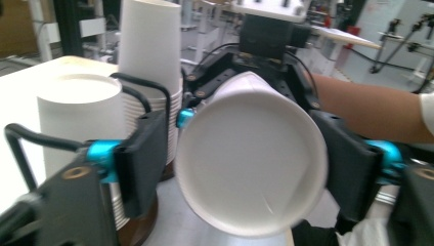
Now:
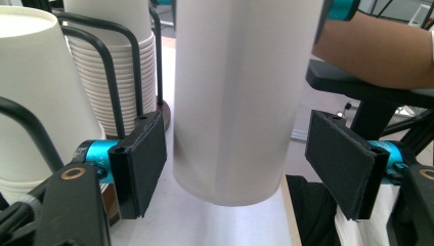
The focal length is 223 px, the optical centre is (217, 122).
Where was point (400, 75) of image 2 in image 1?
[395, 131]
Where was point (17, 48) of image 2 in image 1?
[96, 109]
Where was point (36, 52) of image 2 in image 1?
[106, 111]
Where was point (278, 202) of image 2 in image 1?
[281, 242]
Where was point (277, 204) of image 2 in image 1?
[280, 243]
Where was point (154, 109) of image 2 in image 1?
[174, 148]
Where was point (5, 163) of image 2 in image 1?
hidden
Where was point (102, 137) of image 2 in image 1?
hidden
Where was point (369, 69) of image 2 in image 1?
[366, 123]
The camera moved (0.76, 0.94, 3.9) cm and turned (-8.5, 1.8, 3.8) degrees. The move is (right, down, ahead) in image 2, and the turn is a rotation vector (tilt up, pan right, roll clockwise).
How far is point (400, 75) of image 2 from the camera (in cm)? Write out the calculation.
Match in image 1: (395, 131)
Lens distortion: small
Without the rotation = (395, 131) rotated by (8.5, -1.8, -3.8) degrees = (384, 87)
Parallax in x = 384 − 400 = -16 px
Pixels from centre = 384 − 217 = 167 px
Depth = (focal length × move right − pixels from centre × move ahead) ÷ parallax = (223 × 0.76 − 167 × 3.9) ÷ (-16) = (169.48 − 651.3) ÷ (-16) = -481.82 ÷ (-16) = 30.1 cm
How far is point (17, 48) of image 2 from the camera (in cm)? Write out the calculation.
Match in image 1: (96, 109)
Lens distortion: small
Without the rotation = (96, 109) rotated by (8.5, -1.8, -3.8) degrees = (83, 83)
Parallax in x = 83 − 17 = 66 px
Pixels from centre = 83 − 217 = -134 px
Depth = (focal length × move right − pixels from centre × move ahead) ÷ parallax = (223 × 0.76 − (-134) × 3.9) ÷ 66 = (169.48 − (-522.6)) ÷ 66 = 692.08 ÷ 66 = 10.5 cm
